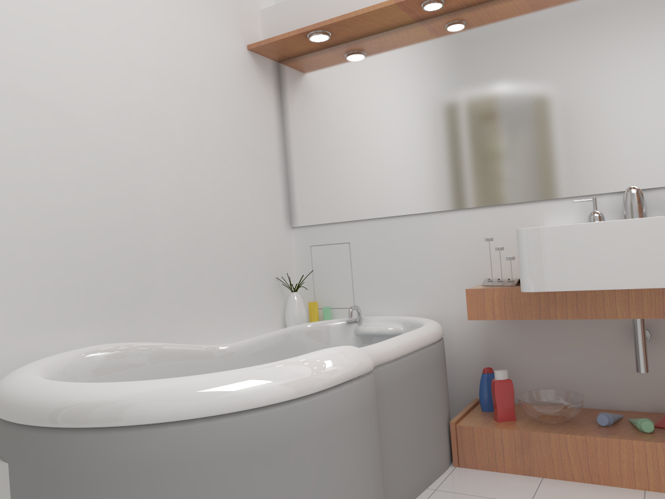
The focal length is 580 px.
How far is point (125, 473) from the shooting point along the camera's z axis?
1147 mm

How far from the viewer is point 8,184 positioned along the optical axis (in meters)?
1.77

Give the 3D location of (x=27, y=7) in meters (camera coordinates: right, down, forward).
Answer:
(-0.99, -0.78, 1.86)

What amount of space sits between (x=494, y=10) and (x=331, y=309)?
1.60 m

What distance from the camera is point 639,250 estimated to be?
178cm

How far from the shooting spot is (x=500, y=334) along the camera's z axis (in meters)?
2.55

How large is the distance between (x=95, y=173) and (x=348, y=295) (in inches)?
54.1

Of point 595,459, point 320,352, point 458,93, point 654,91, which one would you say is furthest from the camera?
point 458,93

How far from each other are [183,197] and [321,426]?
1397mm

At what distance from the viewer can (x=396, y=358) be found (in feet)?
6.54

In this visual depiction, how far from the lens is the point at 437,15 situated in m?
2.62

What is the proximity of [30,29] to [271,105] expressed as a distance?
1314 millimetres

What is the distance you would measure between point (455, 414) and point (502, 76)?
153 cm

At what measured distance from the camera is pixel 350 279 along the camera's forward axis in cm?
292

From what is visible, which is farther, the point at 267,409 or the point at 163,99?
the point at 163,99

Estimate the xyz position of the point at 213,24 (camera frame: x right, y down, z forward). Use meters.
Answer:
(-0.55, -1.04, 2.65)

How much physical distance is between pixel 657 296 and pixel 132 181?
191 centimetres

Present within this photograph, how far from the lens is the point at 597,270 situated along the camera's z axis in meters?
1.84

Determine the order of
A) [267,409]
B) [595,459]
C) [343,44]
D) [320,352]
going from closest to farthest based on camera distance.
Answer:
[267,409], [320,352], [595,459], [343,44]

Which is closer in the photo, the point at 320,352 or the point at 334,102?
the point at 320,352

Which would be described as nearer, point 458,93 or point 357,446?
point 357,446

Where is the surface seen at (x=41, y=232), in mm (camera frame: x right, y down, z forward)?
(-936, -53, 1850)

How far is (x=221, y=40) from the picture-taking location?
269 centimetres
